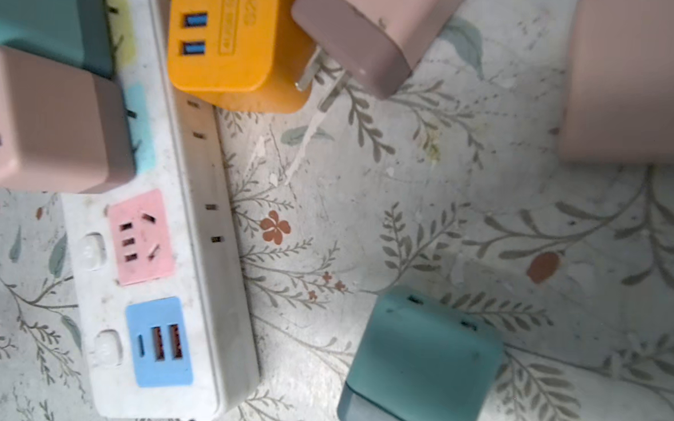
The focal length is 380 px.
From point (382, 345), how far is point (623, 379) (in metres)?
0.075

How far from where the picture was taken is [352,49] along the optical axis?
5.04 inches

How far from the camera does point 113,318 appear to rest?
0.164 m

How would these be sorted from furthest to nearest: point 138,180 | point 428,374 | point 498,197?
point 138,180 → point 498,197 → point 428,374

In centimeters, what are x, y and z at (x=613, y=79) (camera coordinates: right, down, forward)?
(6.8, -3.0, 10.4)

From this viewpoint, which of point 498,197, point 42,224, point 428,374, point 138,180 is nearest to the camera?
point 428,374

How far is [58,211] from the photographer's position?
22.6cm

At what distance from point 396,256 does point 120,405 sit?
0.138 metres

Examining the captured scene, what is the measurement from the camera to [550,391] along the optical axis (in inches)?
5.05

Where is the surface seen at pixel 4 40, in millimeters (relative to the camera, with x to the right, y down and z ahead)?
(-111, -53, 127)

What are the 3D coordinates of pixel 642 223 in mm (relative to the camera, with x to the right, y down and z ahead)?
(91, 4, 122)

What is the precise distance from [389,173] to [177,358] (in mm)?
111

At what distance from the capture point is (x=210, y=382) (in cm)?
14.4

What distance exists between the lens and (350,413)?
12.0 centimetres

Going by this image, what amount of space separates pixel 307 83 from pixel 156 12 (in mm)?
69

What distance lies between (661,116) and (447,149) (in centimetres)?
5.8

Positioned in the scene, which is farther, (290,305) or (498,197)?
(290,305)

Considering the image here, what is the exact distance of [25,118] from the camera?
12.2cm

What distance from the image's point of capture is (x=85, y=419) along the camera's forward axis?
0.216 m

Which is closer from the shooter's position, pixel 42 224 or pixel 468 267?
pixel 468 267

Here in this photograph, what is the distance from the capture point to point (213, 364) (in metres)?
0.145

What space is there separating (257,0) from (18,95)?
0.275 feet

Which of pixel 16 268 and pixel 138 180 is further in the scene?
pixel 16 268
